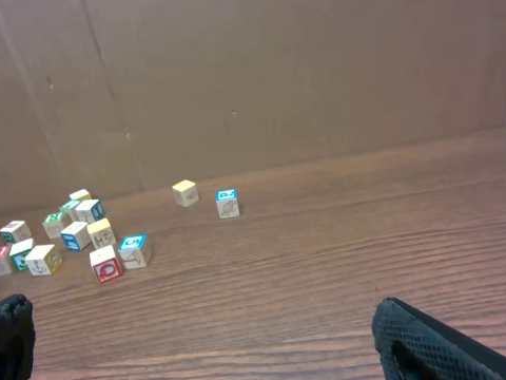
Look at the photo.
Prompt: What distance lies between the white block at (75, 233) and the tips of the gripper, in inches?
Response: 17.2 inches

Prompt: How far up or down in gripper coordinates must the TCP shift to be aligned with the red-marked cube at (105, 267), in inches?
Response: down: 7.4 inches

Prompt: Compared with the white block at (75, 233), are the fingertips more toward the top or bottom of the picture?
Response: bottom

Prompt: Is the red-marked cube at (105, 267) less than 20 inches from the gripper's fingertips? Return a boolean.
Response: true

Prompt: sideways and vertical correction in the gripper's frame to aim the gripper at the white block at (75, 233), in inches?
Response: left: 7.7 inches, then down: 7.4 inches

